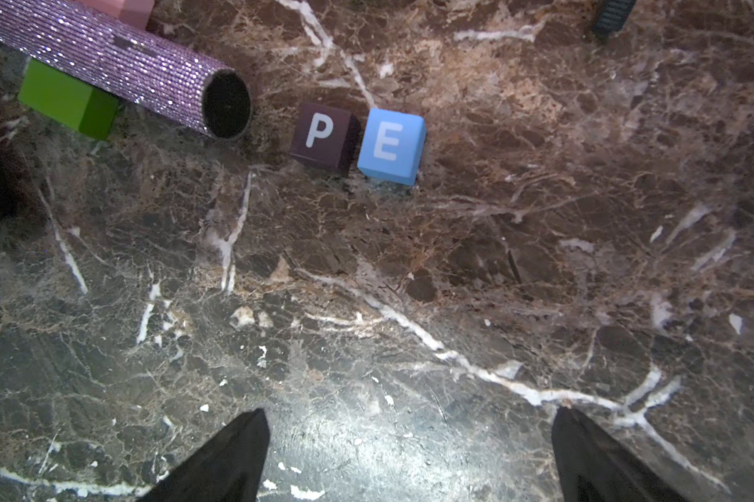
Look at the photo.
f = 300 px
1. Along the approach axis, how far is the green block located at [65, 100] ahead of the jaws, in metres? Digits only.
0.141
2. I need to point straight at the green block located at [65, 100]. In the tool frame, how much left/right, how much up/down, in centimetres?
left by 21.3, up by 8.9
